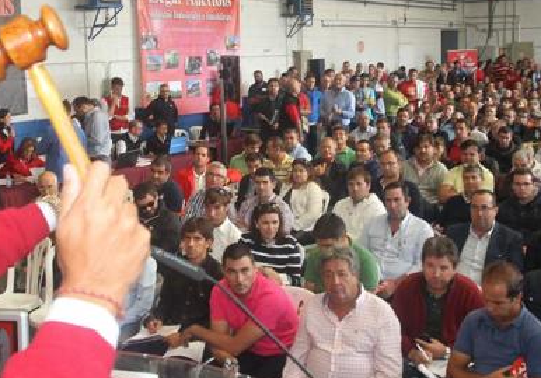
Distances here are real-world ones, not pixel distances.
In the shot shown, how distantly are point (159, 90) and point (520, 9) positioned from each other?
14050mm

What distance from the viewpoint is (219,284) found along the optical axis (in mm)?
1386

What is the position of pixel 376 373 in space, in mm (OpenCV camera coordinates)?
(494, 862, 3396)

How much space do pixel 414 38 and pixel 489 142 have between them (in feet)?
35.3

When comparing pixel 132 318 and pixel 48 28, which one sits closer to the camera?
pixel 48 28

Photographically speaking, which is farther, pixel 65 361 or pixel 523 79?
pixel 523 79

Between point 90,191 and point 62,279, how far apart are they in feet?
0.37

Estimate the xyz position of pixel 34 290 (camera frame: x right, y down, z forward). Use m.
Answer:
(-1.63, 0.70, 4.95)

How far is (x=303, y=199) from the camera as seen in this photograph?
21.6ft

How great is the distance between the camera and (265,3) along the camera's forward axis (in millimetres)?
13171

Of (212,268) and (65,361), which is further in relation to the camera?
(212,268)

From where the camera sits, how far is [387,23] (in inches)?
694

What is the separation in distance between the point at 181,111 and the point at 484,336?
8.28 meters

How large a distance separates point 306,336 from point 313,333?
0.16 ft

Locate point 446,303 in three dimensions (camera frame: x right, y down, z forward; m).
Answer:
(0.94, 0.61, 3.93)

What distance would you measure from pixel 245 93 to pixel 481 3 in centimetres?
1162

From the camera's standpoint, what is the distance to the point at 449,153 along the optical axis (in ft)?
28.5

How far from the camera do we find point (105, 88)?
32.7ft

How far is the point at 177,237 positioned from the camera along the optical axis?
520 cm

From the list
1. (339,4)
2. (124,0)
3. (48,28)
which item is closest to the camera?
(48,28)

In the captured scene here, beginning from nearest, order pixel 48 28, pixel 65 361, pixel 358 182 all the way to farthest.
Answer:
pixel 65 361, pixel 48 28, pixel 358 182

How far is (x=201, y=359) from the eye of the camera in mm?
3969

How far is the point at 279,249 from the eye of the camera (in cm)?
505
